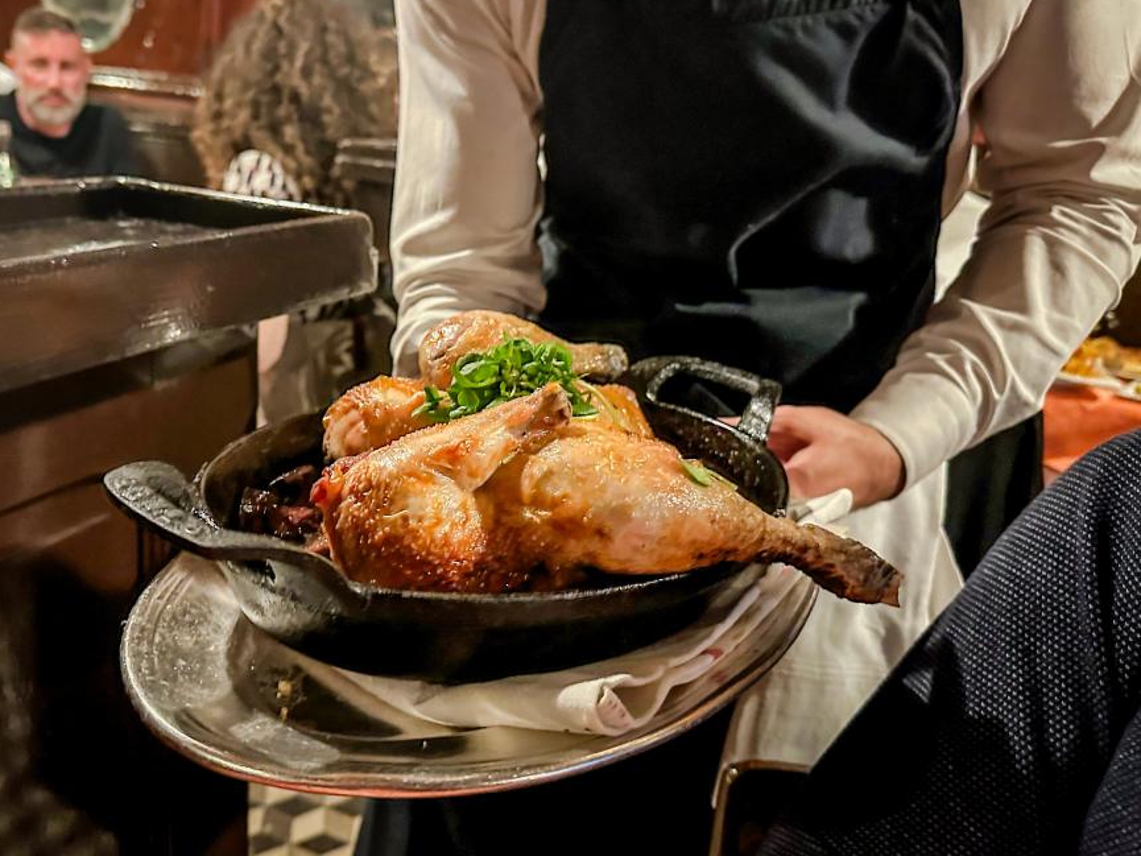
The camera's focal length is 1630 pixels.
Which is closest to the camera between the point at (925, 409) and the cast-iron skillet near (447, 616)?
cast-iron skillet near (447, 616)
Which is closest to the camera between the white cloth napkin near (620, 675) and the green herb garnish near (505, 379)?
white cloth napkin
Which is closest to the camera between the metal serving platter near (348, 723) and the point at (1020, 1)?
metal serving platter near (348, 723)
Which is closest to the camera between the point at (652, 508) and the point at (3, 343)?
point at (652, 508)
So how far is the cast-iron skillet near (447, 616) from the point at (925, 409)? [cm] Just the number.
47.3
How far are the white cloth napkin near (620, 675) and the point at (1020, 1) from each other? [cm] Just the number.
57.3
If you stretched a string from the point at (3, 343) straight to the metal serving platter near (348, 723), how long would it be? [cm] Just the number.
30.3
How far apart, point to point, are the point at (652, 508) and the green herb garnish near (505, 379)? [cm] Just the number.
13.4
